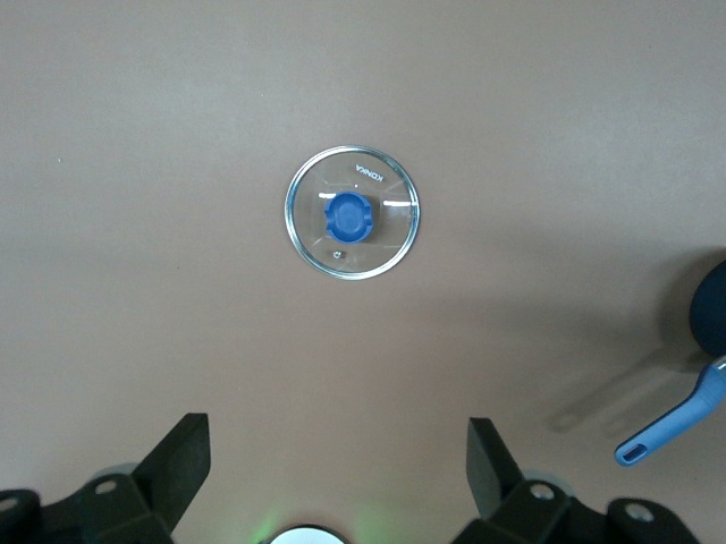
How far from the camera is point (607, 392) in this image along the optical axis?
611 millimetres

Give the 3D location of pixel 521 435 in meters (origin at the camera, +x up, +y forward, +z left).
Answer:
(-0.231, 0.635, -0.225)

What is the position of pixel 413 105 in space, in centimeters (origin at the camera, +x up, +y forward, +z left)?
(20.9, 53.6, -5.7)

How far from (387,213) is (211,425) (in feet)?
1.352

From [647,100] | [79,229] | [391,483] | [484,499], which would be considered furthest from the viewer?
[391,483]

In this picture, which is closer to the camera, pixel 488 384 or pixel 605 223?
pixel 605 223

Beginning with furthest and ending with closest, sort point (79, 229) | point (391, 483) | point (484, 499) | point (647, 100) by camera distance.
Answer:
point (391, 483)
point (79, 229)
point (647, 100)
point (484, 499)

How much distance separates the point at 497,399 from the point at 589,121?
0.384 m

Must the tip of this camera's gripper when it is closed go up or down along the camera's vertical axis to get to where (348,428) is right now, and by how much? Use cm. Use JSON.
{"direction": "down", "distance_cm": 16.2}

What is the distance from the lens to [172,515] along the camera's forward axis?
0.400 ft

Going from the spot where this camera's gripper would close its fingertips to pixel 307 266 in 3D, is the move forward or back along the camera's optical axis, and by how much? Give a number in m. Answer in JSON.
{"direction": "forward", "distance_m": 0.428}

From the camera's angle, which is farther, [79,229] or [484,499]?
[79,229]

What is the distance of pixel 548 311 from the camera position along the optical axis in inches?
23.15

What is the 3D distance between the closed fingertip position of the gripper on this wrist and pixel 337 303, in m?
0.439

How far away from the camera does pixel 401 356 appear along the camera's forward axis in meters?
0.615

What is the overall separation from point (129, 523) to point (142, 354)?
622 millimetres

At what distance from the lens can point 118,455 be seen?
26.84 inches

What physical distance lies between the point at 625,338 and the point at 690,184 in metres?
0.211

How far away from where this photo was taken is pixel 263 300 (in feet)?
1.992

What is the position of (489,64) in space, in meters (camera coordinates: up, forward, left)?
(0.254, 0.520, -0.146)

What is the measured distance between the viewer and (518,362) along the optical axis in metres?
0.608

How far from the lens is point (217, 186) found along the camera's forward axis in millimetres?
573

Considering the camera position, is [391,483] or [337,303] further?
[391,483]

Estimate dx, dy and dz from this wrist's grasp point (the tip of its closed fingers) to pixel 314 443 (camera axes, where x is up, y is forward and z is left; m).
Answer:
(-0.188, 0.492, 0.067)

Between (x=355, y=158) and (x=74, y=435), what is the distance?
606 mm

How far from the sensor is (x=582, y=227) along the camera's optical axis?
55.9 centimetres

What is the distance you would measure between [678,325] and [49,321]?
87.9cm
